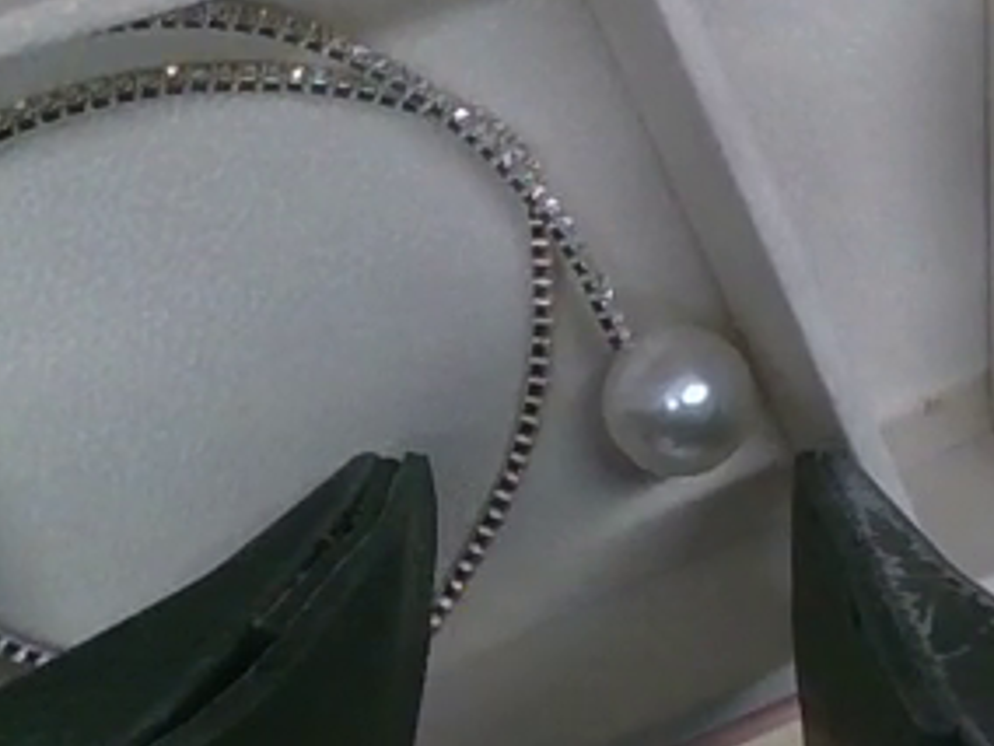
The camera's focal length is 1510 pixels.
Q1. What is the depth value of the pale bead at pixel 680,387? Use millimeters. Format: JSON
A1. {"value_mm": 152}

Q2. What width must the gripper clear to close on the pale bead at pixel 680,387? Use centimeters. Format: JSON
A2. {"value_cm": 1.5}

